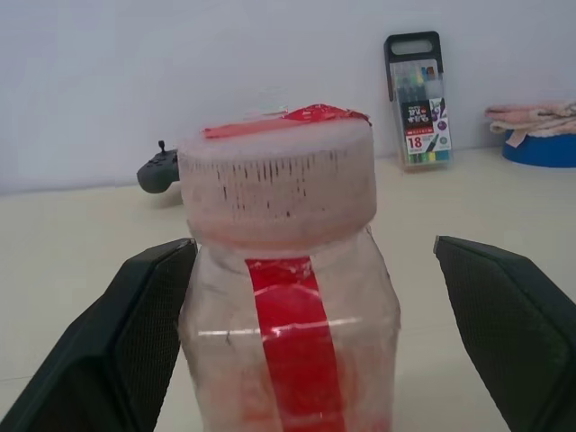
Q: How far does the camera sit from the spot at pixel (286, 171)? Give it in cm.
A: 6 centimeters
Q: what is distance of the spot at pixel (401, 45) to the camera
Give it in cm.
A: 51 centimeters
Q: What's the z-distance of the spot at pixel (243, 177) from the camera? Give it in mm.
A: 64 millimeters
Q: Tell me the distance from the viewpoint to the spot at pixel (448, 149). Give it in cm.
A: 50 centimeters
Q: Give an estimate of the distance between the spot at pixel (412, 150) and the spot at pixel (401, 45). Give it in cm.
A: 16 centimeters
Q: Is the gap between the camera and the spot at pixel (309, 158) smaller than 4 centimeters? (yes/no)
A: No
